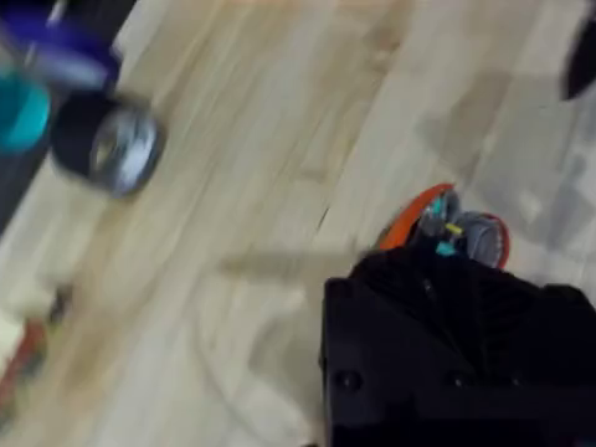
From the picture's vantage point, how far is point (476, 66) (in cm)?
52.8

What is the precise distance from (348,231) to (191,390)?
23.3 centimetres

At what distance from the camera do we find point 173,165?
0.518 m

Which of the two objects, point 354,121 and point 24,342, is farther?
point 354,121

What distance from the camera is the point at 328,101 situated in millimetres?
526

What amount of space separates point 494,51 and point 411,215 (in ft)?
0.883

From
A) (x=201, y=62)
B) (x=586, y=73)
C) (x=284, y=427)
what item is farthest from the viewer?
(x=201, y=62)

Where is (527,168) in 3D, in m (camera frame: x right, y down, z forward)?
(0.259, -0.062, 0.501)

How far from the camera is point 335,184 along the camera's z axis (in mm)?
506

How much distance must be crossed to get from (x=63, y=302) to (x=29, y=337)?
5.1cm

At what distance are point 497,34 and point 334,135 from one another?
23.5 cm

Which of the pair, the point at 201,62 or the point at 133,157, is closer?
the point at 133,157

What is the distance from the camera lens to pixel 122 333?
48.5cm

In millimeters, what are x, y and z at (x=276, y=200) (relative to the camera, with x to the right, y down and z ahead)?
(-24, -26, 506)

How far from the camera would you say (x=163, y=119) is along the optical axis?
529 millimetres

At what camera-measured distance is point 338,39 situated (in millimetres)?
541

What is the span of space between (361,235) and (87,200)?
30.8 centimetres

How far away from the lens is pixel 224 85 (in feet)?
1.754

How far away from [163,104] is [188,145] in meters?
0.059

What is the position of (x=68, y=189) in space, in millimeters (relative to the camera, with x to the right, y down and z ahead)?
(-256, -38, 518)

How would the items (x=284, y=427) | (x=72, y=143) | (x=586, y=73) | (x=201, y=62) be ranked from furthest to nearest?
(x=201, y=62) → (x=284, y=427) → (x=72, y=143) → (x=586, y=73)

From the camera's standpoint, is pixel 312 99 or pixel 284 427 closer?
pixel 284 427

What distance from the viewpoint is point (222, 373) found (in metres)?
0.472
